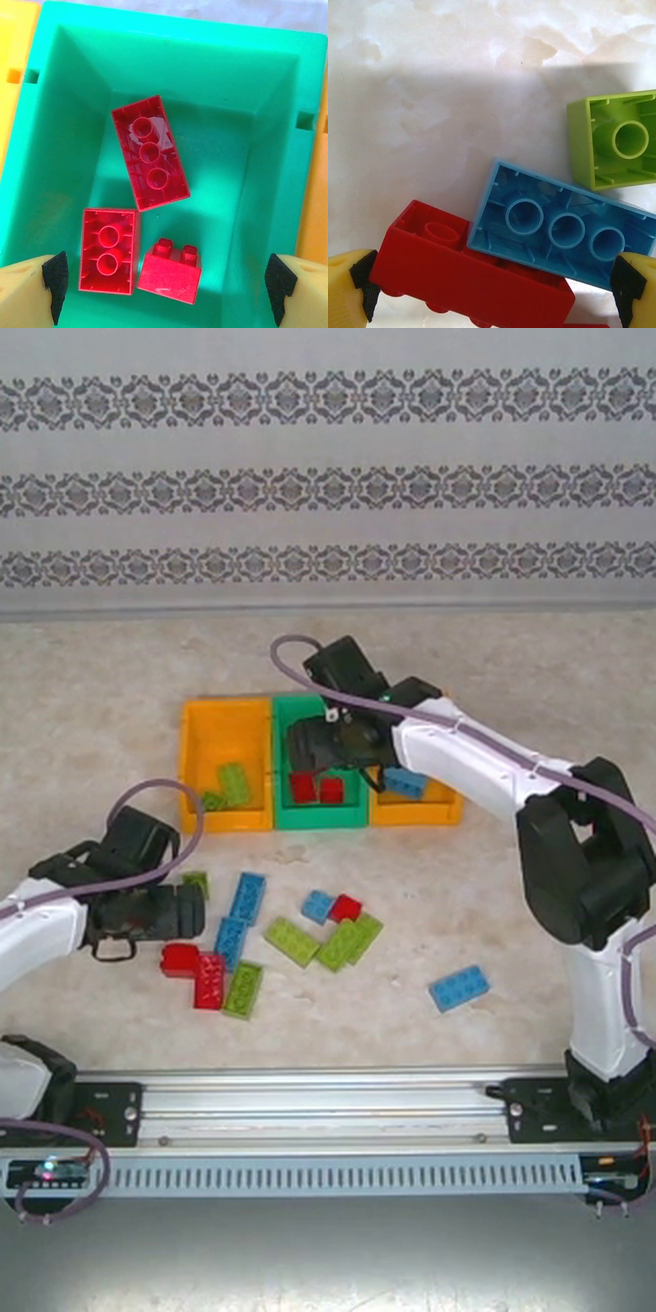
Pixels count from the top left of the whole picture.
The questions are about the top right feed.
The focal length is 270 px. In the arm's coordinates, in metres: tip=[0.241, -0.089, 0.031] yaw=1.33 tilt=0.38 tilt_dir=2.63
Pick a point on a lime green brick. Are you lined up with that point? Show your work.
Lime green brick: pixel (624, 136)
Spot straight below the gripper: (495, 264)
Error right in the image ≈ 0.048 m
Error up in the image ≈ 0.045 m
Image right, in the arm's axes = (cos(yaw), sin(yaw)) = (cos(1.33), sin(1.33)) = (0.238, 0.971)
Image up, in the arm's axes = (-sin(yaw), cos(yaw)) = (-0.971, 0.238)
Move = error right · image right + error up · image up = 0.048 · (0.238, 0.971) + 0.045 · (-0.971, 0.238) = (-0.032, 0.057) m
Goal = tip + move = (0.241, -0.089) + (-0.032, 0.057) = (0.209, -0.032) m
Distance to move = √((-0.032)² + 0.057²) = 0.065 m
Lined up (within 0.02 m)? 0.065 ≥ 0.02, so no
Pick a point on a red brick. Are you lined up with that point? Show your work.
Red brick: pixel (457, 270)
Spot straight below the gripper: (495, 264)
Error right in the image ≈ -0.014 m
Error up in the image ≈ 0.005 m (as if seen from straight overhead; perspective puts the point's pixel below the landing spot)
Image right, in the arm's axes = (cos(yaw), sin(yaw)) = (cos(1.33), sin(1.33)) = (0.238, 0.971)
Image up, in the arm's axes = (-sin(yaw), cos(yaw)) = (-0.971, 0.238)
Move = error right · image right + error up · image up = -0.014 · (0.238, 0.971) + 0.005 · (-0.971, 0.238) = (-0.008, -0.012) m
Goal = tip + move = (0.241, -0.089) + (-0.008, -0.012) = (0.233, -0.101) m
Distance to move = √((-0.008)² + (-0.012)²) = 0.014 m
Lined up (within 0.02 m)? 0.014 < 0.02, so yes
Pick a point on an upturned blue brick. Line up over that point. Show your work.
Upturned blue brick: pixel (566, 228)
Spot straight below the gripper: (495, 264)
Error right in the image ≈ 0.027 m
Error up in the image ≈ 0.011 m
Image right, in the arm's axes = (cos(yaw), sin(yaw)) = (cos(1.33), sin(1.33)) = (0.238, 0.971)
Image up, in the arm's axes = (-sin(yaw), cos(yaw)) = (-0.971, 0.238)
Move = error right · image right + error up · image up = 0.027 · (0.238, 0.971) + 0.011 · (-0.971, 0.238) = (-0.004, 0.029) m
Goal = tip + move = (0.241, -0.089) + (-0.004, 0.029) = (0.237, -0.060) m
Distance to move = √((-0.004)² + 0.029²) = 0.029 m
Lined up already (within 0.02 m)? 0.029 ≥ 0.02, so no
